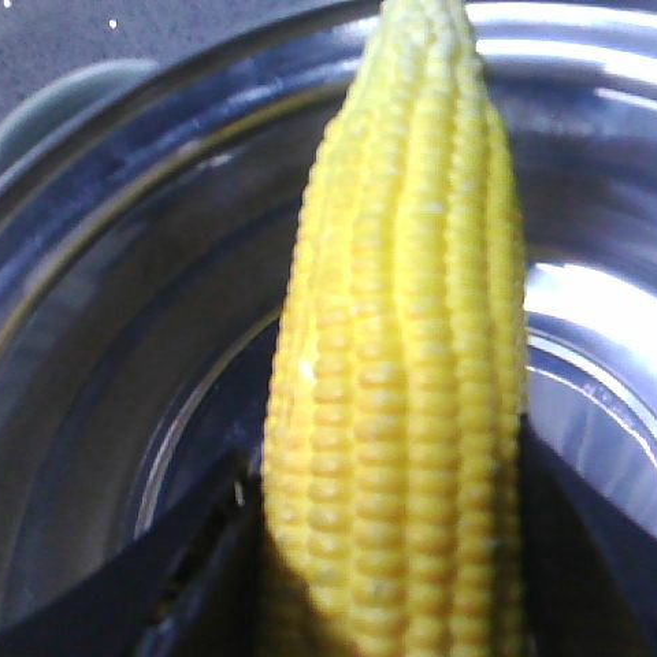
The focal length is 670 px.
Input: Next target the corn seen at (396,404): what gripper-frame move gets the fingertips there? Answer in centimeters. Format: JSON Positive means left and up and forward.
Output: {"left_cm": -0.1, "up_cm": 2.3, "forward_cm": -0.9}
